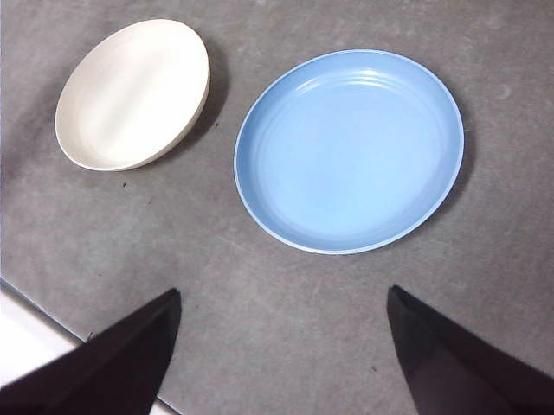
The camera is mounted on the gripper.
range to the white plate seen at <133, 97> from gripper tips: 0.416 m.
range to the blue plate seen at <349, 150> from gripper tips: 0.257 m.
